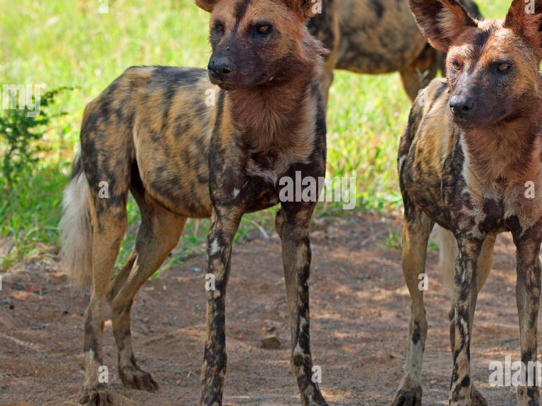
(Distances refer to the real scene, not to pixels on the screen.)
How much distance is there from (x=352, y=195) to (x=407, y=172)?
2.32 meters

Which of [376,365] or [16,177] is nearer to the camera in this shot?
[376,365]

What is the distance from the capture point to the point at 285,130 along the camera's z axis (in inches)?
147

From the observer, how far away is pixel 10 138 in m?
5.97

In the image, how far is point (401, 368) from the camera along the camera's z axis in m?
4.60

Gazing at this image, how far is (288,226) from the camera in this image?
3895mm

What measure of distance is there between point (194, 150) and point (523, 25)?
1.40 m

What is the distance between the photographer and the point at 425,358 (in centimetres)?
476

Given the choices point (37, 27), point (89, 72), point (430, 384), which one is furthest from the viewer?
point (37, 27)

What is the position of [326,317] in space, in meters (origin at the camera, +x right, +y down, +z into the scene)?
(0.29, 0.59, 5.31)

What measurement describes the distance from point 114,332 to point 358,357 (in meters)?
1.14

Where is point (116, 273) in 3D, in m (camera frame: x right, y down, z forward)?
(-0.71, 0.33, 4.76)

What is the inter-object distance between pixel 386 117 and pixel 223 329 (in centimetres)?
359

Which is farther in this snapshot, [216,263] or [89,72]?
[89,72]

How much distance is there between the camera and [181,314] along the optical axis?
17.3 ft

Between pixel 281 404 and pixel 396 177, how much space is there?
2897 mm

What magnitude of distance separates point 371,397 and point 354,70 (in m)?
2.94

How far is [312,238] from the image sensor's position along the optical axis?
608 cm

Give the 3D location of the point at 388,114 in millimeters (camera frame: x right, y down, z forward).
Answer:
(837, -627, 7288)

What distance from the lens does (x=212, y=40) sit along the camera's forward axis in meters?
3.73

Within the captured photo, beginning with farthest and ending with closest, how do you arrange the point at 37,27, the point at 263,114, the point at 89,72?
the point at 37,27 → the point at 89,72 → the point at 263,114

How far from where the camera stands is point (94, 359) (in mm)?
4189
